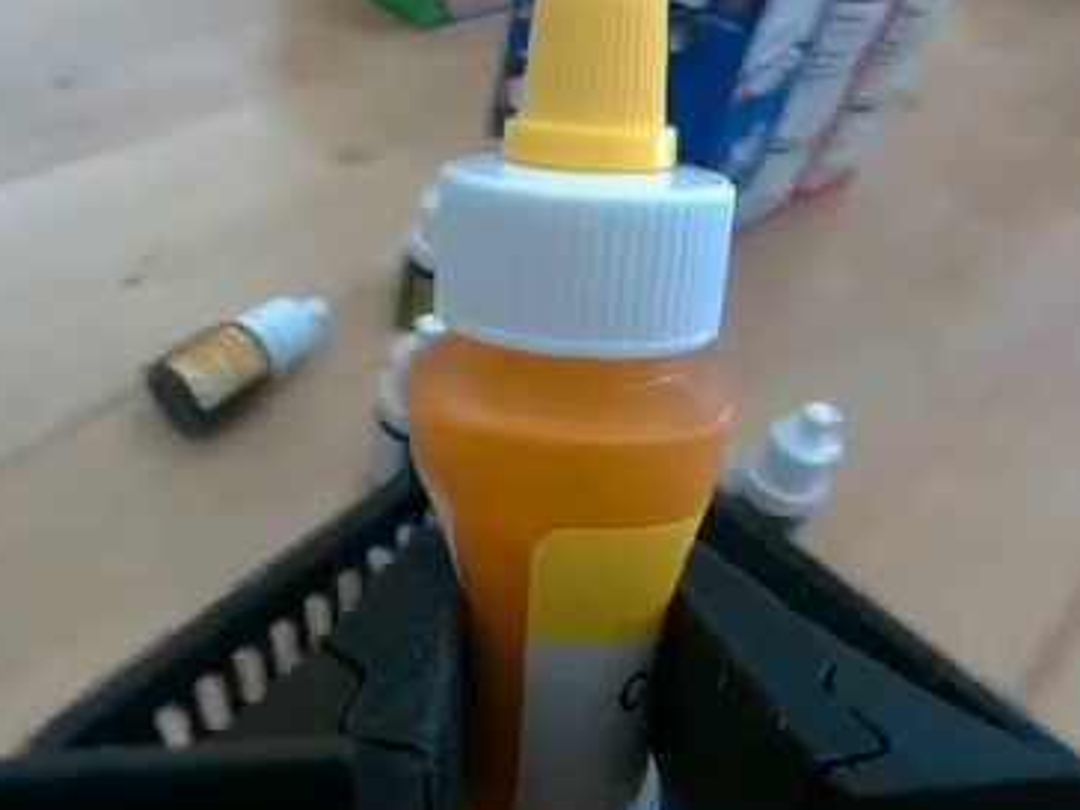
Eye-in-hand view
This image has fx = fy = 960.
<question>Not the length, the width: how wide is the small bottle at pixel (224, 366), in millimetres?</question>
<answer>19 millimetres</answer>
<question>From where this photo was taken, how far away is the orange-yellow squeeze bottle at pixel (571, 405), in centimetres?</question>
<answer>7.7 centimetres</answer>
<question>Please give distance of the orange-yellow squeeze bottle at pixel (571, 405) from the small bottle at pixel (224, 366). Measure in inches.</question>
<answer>6.1 inches</answer>
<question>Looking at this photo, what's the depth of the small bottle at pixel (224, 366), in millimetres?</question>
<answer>219 millimetres</answer>
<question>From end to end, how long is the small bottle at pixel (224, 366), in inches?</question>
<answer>1.8 inches</answer>
